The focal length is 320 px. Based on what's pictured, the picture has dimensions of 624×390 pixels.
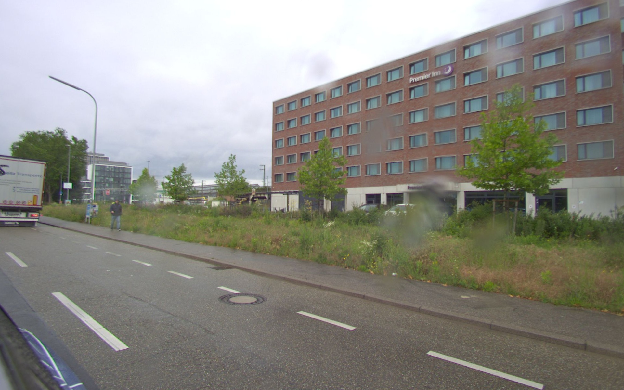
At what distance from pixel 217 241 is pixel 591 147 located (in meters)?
33.6

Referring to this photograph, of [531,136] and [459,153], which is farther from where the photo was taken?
[459,153]

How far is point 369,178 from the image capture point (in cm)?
4446

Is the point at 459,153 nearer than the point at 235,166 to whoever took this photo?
No

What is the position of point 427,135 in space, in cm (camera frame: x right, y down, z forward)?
(1437, -676, 3883)

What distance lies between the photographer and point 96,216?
73.3 ft

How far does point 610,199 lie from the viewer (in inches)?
1086

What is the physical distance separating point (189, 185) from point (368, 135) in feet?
80.1

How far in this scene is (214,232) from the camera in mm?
13918

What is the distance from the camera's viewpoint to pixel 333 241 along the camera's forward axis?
1005 cm

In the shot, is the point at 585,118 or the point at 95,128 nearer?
the point at 95,128

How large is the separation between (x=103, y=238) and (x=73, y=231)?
4774 millimetres

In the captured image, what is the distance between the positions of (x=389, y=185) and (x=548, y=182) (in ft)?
101

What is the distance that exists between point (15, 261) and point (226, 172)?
19.0m

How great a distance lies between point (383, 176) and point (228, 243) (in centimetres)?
3401

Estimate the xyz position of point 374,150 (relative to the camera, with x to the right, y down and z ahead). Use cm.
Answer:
(912, -564, 4384)

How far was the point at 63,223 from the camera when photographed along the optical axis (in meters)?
21.9

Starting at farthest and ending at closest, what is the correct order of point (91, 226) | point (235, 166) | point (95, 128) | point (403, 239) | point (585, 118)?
1. point (585, 118)
2. point (235, 166)
3. point (95, 128)
4. point (91, 226)
5. point (403, 239)

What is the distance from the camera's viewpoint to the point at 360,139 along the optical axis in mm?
45659

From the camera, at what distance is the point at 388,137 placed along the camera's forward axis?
4255 cm

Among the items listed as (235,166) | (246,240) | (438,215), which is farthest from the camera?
(235,166)

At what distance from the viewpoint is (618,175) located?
27.3 metres

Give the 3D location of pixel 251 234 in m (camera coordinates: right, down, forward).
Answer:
(-2.22, 1.57, 12.96)
